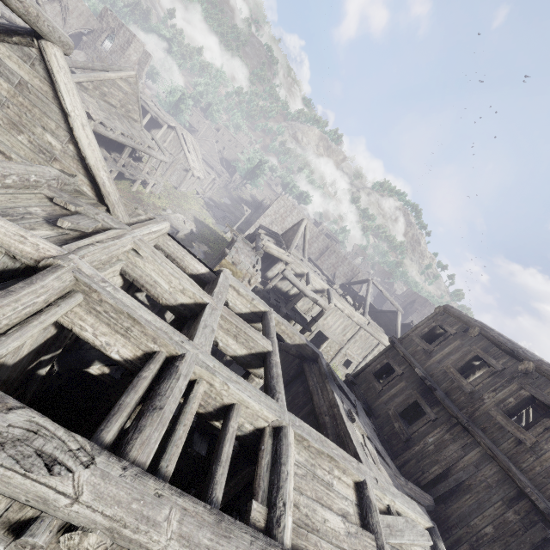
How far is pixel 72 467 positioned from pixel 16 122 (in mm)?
7919

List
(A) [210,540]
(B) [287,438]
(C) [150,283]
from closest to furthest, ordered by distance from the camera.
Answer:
(A) [210,540]
(B) [287,438]
(C) [150,283]

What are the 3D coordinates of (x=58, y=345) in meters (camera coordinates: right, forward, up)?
(-4.37, 5.54, -1.41)

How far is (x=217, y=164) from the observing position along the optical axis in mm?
61562

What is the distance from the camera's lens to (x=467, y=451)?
26.7 ft

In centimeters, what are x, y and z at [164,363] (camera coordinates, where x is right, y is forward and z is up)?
(-178, 444, -142)

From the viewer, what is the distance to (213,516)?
291 centimetres

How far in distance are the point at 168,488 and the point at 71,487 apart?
87 centimetres

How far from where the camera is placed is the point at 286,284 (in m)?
22.7

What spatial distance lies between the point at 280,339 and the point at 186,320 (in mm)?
5999

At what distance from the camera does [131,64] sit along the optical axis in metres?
37.5

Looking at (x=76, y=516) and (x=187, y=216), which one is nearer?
(x=76, y=516)

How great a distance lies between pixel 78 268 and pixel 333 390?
7.07 m

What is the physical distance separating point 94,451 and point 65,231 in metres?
3.98

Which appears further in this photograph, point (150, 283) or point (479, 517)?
point (479, 517)

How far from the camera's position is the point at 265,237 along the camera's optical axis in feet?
78.4

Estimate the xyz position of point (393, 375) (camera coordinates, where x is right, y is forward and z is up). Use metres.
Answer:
(5.16, 12.01, -4.41)

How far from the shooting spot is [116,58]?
36031 mm

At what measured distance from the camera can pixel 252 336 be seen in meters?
6.81

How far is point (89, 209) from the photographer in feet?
19.5

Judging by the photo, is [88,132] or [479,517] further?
[479,517]

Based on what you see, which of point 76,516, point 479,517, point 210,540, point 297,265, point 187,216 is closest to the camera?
point 76,516

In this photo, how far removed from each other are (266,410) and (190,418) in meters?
1.44
